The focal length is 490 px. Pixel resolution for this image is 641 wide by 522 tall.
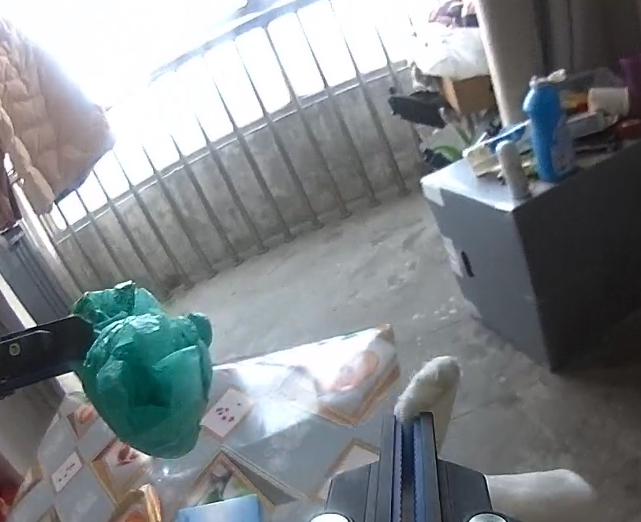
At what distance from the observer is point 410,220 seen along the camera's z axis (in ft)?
6.43

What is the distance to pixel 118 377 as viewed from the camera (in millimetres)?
151

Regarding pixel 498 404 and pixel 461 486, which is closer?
pixel 461 486

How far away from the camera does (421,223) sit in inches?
73.81

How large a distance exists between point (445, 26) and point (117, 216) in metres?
1.75

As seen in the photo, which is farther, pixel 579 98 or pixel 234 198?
pixel 234 198

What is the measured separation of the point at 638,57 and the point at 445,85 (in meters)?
0.74

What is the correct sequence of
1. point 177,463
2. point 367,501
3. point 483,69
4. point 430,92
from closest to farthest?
point 367,501
point 177,463
point 483,69
point 430,92

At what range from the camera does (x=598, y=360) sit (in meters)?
0.89

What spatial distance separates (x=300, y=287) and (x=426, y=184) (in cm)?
87.5

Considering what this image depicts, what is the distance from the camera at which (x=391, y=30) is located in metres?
1.94

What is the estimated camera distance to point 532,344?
959 millimetres

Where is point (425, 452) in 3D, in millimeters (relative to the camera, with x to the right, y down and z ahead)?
(22, 40, 96)

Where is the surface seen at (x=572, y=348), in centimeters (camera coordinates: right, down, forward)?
(53.0, 18.0, 92.1)

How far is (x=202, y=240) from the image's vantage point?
92.68 inches

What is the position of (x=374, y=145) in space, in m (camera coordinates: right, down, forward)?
(0.230, -0.523, 2.164)

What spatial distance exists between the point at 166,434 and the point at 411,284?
4.588 ft

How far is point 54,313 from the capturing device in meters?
1.66

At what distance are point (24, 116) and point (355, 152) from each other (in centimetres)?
146.2

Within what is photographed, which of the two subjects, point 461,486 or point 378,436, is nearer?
point 461,486

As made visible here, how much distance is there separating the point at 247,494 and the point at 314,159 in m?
1.93

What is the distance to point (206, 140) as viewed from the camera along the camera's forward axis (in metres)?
2.15

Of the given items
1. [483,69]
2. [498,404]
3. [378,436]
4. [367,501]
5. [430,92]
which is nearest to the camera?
[367,501]
